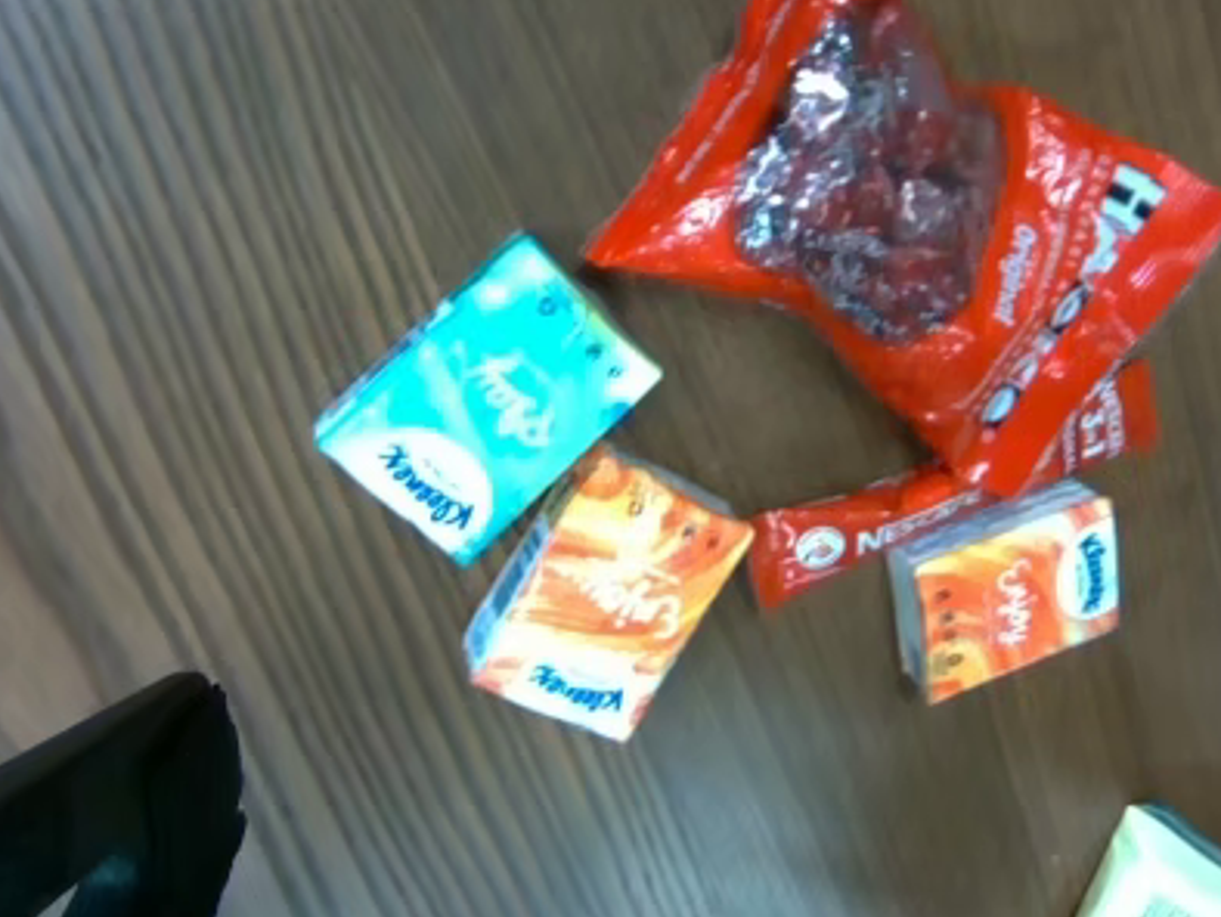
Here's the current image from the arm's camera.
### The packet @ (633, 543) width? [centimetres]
5.4 centimetres

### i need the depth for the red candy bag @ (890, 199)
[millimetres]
266 millimetres

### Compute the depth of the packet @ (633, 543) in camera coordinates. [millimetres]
276 millimetres

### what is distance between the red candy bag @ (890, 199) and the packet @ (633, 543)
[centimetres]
11.6 centimetres

